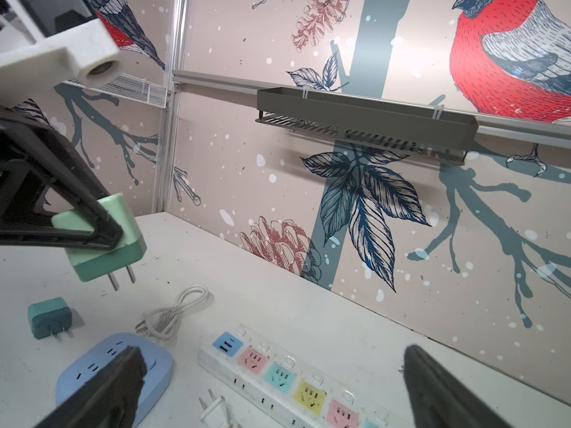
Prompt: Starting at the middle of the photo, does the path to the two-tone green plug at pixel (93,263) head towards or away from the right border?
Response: Away from.

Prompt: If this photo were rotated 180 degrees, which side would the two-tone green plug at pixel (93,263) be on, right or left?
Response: Right.

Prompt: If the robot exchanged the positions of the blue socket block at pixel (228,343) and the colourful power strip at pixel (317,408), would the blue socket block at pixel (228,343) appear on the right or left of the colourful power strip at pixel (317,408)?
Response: Right.

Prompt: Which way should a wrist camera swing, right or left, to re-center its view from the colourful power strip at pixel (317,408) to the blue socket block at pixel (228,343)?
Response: Left.

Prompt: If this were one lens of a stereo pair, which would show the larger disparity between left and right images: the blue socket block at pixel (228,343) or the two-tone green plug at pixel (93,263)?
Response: The two-tone green plug.

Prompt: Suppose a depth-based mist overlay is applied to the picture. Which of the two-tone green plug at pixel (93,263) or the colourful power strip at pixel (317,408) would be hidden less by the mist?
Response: The two-tone green plug.

